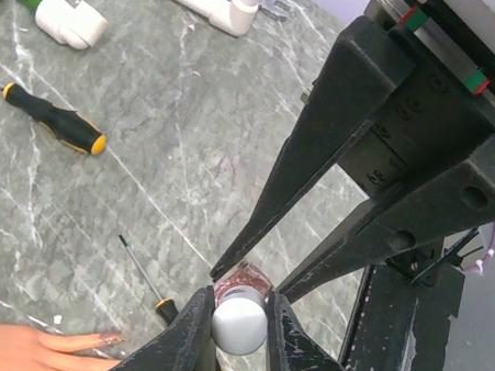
**Would getting the nails at pixel (104, 338) to the white cap at pixel (240, 323) involve moving it closer to the camera or farther from the camera?**
closer

**gripper needs to avoid the nails at pixel (104, 338) — move left or right?**
right

**Seen from the wrist camera, is moving the white cap at pixel (240, 323) toward the nails at pixel (104, 338) a move to the right or to the left?**
left

